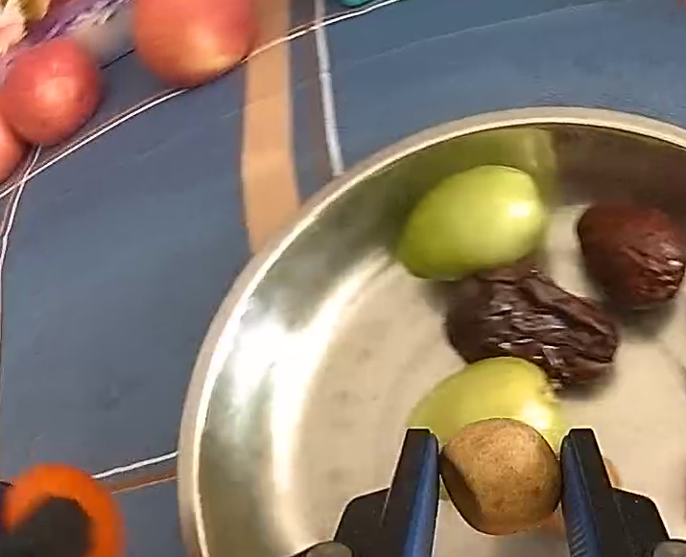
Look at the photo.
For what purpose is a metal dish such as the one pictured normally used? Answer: It is normally used to hold or serve food.
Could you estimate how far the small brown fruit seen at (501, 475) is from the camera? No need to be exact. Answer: ~10 cm
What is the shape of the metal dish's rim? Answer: The rim of the metal dish is round.
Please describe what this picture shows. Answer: A gripper holds a small, round brown item above a shiny metal dish containing green and dark brown fruits, with reddish round objects lying on the blue patterned surface nearby.
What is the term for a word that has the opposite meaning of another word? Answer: Such a word is called an antonym.
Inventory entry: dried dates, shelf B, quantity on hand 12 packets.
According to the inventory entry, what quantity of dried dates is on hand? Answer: 12 packets
